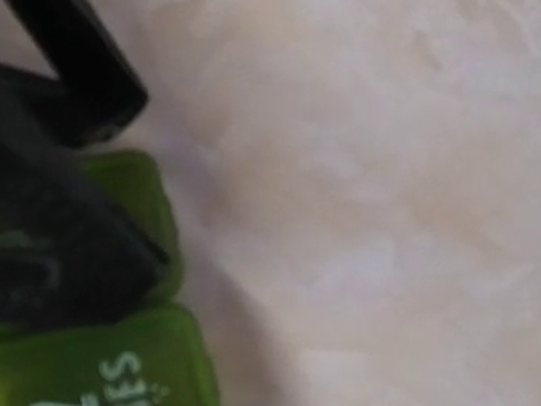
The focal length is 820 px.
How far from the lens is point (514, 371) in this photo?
15.9 centimetres

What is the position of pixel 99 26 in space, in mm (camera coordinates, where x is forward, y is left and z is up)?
(156, 33, 34)

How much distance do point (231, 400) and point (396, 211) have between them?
5.2 cm

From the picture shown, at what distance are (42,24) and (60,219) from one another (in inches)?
2.14

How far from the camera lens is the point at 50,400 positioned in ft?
0.419

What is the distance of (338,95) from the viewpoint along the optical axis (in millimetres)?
181

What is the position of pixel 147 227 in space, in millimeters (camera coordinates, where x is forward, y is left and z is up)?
(141, 21, -4)

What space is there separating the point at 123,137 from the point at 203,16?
35 millimetres

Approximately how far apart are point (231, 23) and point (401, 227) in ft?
0.202

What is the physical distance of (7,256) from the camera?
4.80 inches

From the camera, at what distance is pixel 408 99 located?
0.597ft

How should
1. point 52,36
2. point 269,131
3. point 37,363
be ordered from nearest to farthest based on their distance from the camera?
1. point 37,363
2. point 52,36
3. point 269,131

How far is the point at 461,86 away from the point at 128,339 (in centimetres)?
9.7

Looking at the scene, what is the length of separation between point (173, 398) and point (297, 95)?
78mm

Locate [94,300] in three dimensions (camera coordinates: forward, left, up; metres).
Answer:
(0.127, 0.028, -0.015)

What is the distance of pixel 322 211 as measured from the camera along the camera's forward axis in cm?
17.0

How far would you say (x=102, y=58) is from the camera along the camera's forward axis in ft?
0.520

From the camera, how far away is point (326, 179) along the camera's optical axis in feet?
0.567

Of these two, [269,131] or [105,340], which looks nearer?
[105,340]

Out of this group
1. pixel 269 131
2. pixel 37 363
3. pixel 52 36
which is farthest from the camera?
pixel 269 131

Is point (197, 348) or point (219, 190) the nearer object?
point (197, 348)

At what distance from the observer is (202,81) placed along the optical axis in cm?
18.1

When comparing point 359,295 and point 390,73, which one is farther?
point 390,73
